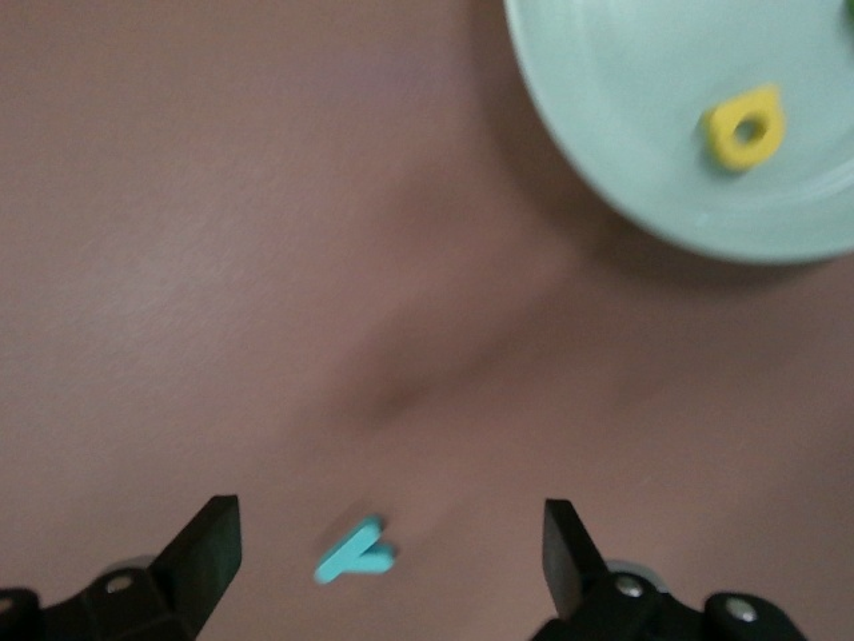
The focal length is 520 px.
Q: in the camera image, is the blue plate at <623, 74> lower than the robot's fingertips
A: No.
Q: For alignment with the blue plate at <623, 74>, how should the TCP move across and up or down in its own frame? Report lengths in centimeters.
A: 8.1 centimeters to the right / 14.6 centimeters up.
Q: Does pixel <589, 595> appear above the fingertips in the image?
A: No.
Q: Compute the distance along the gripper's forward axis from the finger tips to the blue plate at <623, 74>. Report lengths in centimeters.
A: 3.7 centimeters.
